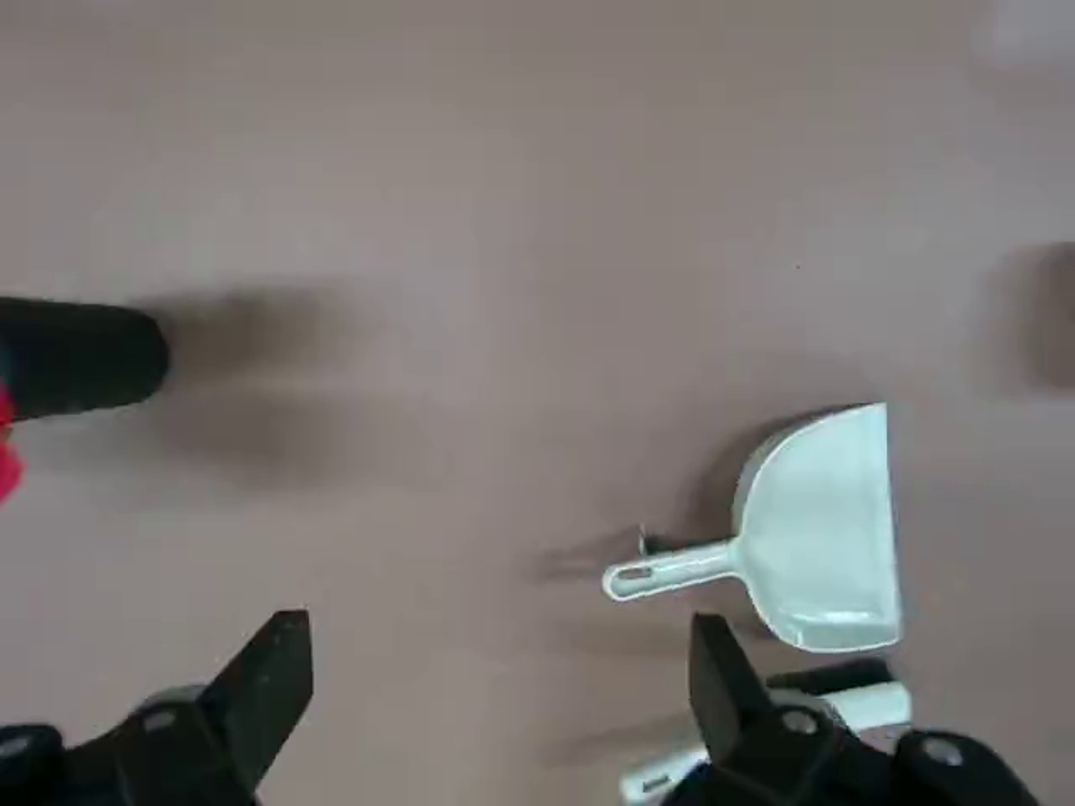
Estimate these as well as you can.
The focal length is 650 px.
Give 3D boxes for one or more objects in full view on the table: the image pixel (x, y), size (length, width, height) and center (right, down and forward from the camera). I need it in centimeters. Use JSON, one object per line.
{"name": "white dustpan", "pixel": [812, 546], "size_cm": [28.1, 22.8, 6.1], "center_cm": [20.4, 13.4, 59.9]}

